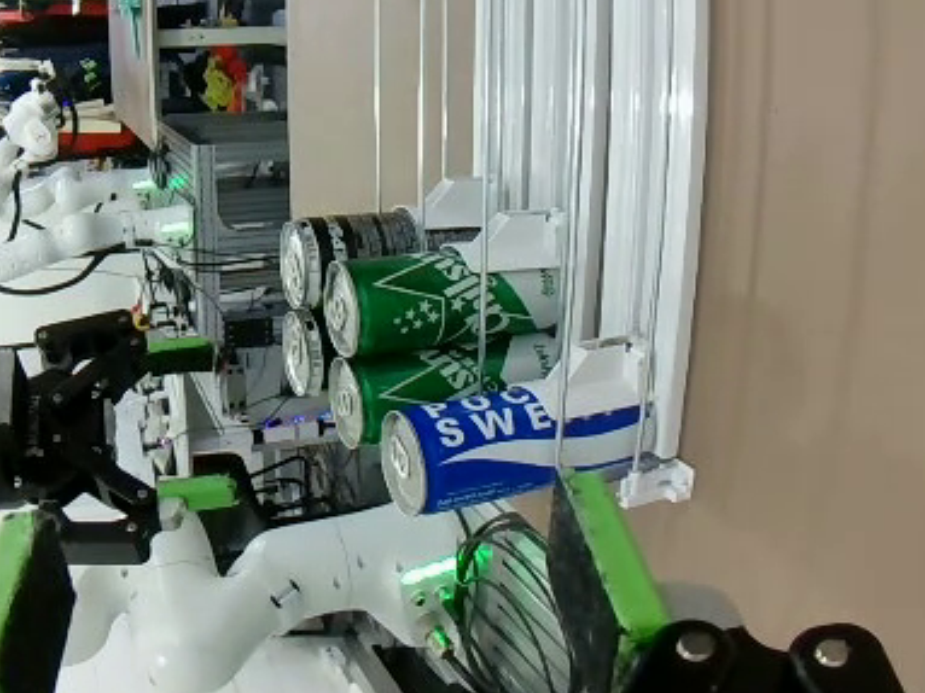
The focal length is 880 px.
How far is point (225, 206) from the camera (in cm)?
292.8
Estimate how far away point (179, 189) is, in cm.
284.1
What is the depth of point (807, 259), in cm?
33.3
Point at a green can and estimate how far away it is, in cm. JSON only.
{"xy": [409, 303], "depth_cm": 46.1}
